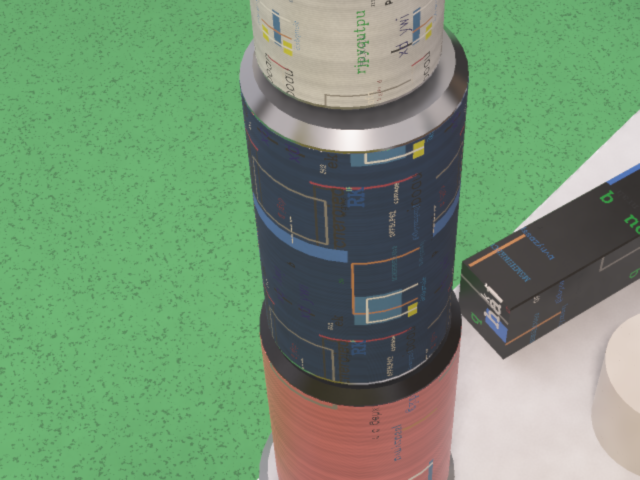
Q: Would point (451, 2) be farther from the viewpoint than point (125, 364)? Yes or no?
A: yes
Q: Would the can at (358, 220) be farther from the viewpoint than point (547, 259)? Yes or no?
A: no
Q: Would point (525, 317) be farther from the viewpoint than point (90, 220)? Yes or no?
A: no
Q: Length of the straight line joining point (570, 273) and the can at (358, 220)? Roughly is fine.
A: 26 cm
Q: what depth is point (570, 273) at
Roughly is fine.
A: 58 cm
